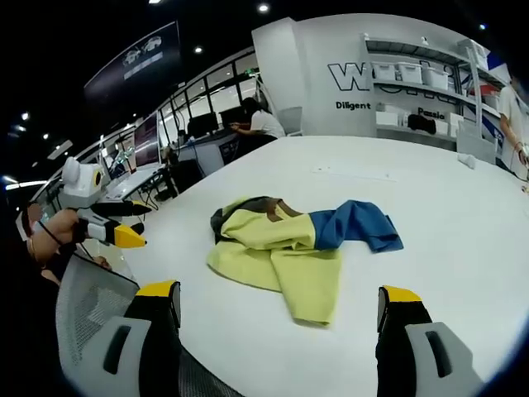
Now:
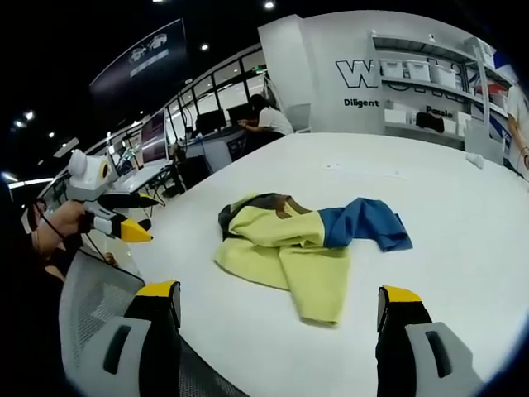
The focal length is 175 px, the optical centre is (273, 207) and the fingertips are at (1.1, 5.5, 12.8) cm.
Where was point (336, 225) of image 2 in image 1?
[326, 227]
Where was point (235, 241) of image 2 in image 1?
[227, 244]
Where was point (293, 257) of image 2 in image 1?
[284, 259]
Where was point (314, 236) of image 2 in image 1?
[305, 238]
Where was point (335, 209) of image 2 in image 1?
[325, 212]
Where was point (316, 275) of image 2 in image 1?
[307, 276]
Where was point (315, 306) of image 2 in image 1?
[307, 307]
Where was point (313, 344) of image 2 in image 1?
[307, 344]
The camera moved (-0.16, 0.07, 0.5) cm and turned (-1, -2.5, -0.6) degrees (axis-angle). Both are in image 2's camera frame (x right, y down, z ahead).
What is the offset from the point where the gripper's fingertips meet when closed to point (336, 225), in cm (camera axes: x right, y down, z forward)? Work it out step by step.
In image 1: (326, 227)
Lens distortion: small
With the camera's turn undone = (326, 227) rotated by (1, 2.5, 0.6) degrees = (334, 225)
Disparity in x = 334 - 336 = -2 px, too small to triangulate
Depth: about 26.3 cm
Right of the camera: about 9.9 cm
Down from the camera: about 2.9 cm
From the fingertips = (right, down, depth) - fingertips = (9.9, 2.9, 26.3) - (1.1, 5.5, 12.8) = (8.8, -2.6, 13.5) cm
If I closed now, would that point be between the fingertips? no
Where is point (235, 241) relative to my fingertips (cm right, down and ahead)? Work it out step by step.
In image 1: (227, 244)
Lens distortion: small
With the camera's turn undone = (227, 244) rotated by (1, 2.5, 0.6) degrees = (235, 240)
Disparity in y = 240 - 241 = -1 px, too small to triangulate
Depth: about 32.0 cm
Right of the camera: about -7.3 cm
Down from the camera: about 6.4 cm
From the fingertips = (right, down, depth) - fingertips = (-7.3, 6.4, 32.0) - (1.1, 5.5, 12.8) = (-8.4, 0.9, 19.2) cm
If I closed now, would that point be between the fingertips? no
